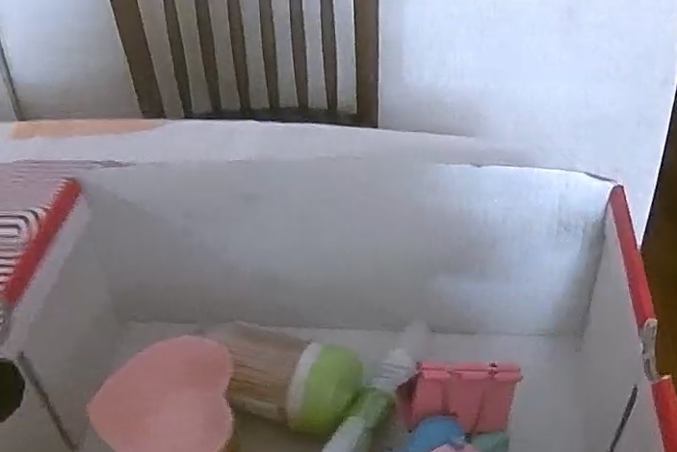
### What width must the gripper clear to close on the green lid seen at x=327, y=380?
~29 mm

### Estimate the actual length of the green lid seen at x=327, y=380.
~43 mm

